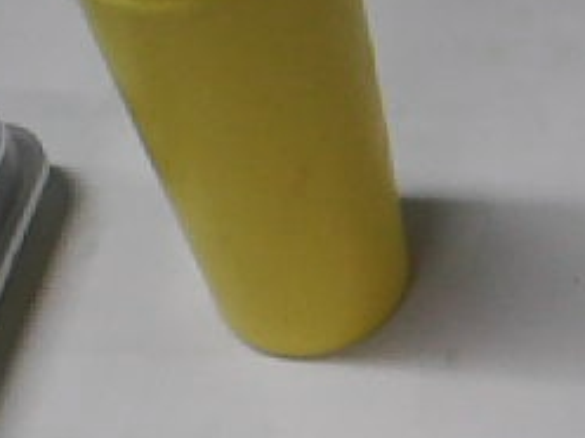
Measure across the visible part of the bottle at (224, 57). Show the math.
Actual size: about 5.8 cm
Opposite edges: (118, 85), (365, 22)
Size in the image = sqrt((365 - 118)^2 + (85 - 22)^2) = 255 px
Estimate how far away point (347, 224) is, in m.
0.309
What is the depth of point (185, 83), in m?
0.250
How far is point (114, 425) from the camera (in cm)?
34.8
